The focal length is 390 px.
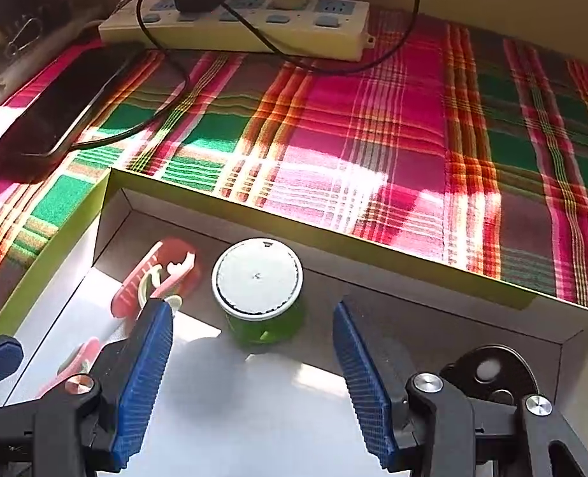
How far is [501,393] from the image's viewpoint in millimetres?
126

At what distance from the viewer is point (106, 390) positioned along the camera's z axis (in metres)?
0.073

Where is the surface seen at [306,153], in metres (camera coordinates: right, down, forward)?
(0.008, -0.049, 0.225)

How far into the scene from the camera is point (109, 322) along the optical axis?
167 mm

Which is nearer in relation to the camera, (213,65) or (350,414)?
(350,414)

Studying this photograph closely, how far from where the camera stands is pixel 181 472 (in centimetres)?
13.2

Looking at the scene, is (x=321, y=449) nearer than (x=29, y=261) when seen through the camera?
Yes

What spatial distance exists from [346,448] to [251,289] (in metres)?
0.074

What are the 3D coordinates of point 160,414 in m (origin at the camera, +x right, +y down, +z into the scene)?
(-0.053, 0.075, 0.145)

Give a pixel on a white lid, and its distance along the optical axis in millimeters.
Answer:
[260, 292], 142 millimeters

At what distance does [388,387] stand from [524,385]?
0.083 meters

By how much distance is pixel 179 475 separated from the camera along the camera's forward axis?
13.1 cm

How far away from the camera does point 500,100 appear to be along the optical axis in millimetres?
262

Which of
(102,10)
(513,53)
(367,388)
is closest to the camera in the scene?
(367,388)

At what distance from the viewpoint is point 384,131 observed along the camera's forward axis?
0.782 ft

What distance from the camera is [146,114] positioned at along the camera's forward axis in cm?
25.8

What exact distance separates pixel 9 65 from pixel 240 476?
478 millimetres

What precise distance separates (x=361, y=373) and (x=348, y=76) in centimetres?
24.1
